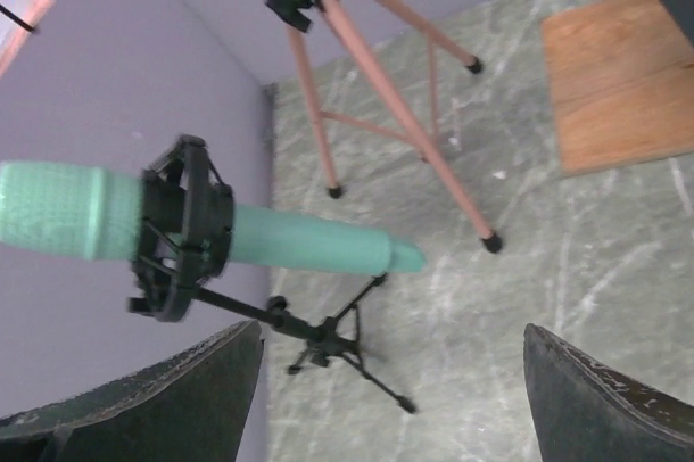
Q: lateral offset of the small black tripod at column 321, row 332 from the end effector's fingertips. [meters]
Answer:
0.085 m to the left
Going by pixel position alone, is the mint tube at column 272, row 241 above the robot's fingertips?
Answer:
yes
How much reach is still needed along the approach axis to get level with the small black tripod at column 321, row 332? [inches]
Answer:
about 7.3 in
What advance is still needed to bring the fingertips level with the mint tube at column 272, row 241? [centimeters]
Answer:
about 10.5 cm
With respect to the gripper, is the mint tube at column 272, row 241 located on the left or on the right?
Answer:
left
